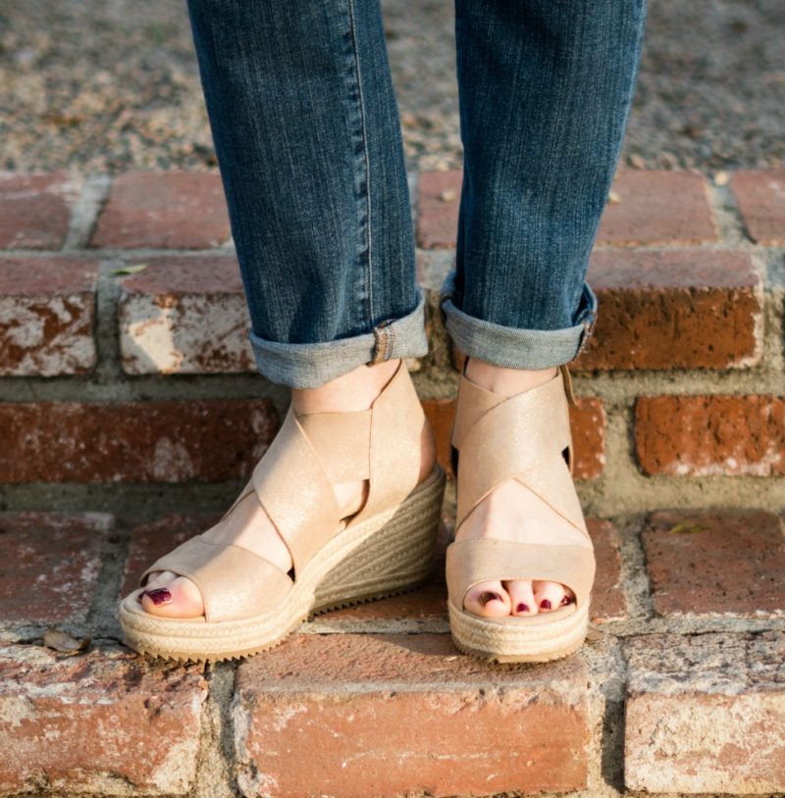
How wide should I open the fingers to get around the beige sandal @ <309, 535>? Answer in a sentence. A grasp on the beige sandal @ <309, 535> requires a jaw opening of about 10 centimeters.
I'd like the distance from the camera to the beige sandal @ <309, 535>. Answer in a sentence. By my estimate, the beige sandal @ <309, 535> is 105 centimeters from the camera.
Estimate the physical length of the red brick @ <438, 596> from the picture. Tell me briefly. At its longest, the red brick @ <438, 596> measures roughly 19 centimeters.
